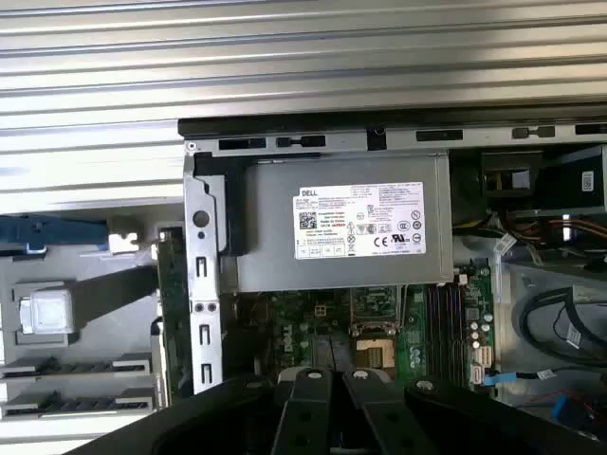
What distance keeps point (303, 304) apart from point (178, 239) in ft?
0.44

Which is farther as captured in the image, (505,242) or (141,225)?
(141,225)

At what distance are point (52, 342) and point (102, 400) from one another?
7.6cm

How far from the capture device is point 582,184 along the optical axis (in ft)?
0.78

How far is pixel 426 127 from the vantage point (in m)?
0.21

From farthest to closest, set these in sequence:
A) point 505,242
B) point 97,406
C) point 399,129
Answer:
point 97,406, point 505,242, point 399,129

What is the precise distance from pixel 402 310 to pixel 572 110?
22.0 centimetres

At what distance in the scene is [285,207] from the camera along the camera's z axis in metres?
0.22

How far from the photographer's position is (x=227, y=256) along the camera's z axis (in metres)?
0.22

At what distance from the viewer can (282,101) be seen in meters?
0.38

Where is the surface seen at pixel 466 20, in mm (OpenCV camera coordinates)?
(163, -214, 374)

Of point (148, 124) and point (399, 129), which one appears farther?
point (148, 124)

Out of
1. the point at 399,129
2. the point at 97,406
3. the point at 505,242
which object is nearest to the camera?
the point at 399,129

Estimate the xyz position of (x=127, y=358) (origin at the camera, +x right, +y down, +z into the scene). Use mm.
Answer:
(-172, 123, 362)

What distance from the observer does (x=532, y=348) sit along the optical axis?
380 mm

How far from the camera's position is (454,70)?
1.230 ft

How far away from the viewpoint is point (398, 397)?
9.9cm

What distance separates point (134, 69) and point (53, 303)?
256 mm

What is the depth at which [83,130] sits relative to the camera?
15.00 inches

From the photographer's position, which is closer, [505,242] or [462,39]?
[505,242]

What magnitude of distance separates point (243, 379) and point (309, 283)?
11.7 cm

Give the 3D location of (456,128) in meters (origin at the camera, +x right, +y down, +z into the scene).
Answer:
(0.087, -0.059, 0.212)

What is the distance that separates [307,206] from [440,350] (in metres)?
0.23
